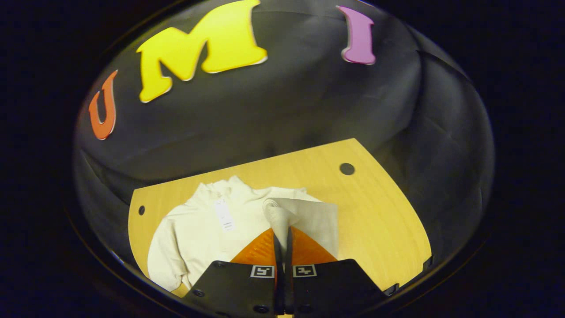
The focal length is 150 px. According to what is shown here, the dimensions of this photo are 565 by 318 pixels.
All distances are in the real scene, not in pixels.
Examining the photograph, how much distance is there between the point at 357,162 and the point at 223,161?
48.6 cm

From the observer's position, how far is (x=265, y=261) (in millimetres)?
76

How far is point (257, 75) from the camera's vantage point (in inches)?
11.14

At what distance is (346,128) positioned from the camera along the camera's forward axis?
1.689 ft

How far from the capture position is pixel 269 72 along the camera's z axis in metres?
0.28

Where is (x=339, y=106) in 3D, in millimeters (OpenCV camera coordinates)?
(190, -215, 420)

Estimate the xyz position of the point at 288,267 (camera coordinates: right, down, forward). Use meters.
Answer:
(0.003, 0.079, 0.070)

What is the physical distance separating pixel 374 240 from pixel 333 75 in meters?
0.53

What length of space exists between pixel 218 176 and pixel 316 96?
1.424 feet

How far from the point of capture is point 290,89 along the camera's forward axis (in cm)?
33.7

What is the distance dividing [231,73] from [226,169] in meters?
0.36

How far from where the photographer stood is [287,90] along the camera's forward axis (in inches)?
13.23

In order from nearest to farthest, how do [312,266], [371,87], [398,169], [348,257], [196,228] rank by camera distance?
[312,266] < [348,257] < [196,228] < [371,87] < [398,169]

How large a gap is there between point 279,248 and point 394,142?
0.84 metres

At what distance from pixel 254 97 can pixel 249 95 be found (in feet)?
0.05

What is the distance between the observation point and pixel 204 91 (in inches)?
10.70

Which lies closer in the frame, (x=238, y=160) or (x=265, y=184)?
(x=265, y=184)

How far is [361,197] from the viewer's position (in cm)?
36.5

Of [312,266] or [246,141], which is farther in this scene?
[246,141]

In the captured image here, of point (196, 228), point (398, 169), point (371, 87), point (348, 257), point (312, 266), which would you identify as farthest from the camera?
point (398, 169)

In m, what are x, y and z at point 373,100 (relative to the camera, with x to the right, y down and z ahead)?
(0.349, -0.270, 0.419)

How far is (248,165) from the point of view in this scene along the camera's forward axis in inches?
19.11

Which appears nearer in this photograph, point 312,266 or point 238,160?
point 312,266
